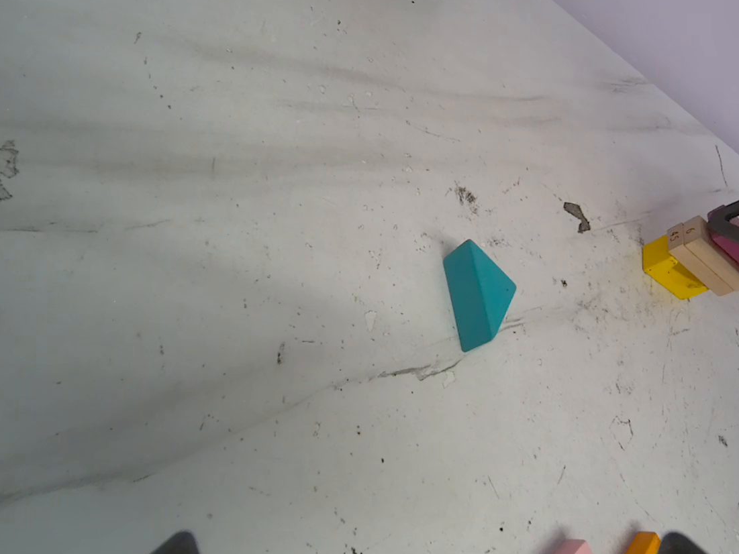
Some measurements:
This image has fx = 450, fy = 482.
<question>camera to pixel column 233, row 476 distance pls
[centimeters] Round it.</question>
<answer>Estimated at 19 cm.</answer>
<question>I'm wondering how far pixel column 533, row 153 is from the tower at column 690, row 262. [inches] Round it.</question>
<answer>roughly 6 in</answer>
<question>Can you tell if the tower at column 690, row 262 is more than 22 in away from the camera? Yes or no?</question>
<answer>no</answer>
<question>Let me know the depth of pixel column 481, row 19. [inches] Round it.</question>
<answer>Looks like 16 in.</answer>
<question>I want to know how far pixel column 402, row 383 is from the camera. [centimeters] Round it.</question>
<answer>About 24 cm from the camera.</answer>
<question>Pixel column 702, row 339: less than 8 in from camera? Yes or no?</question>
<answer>no</answer>
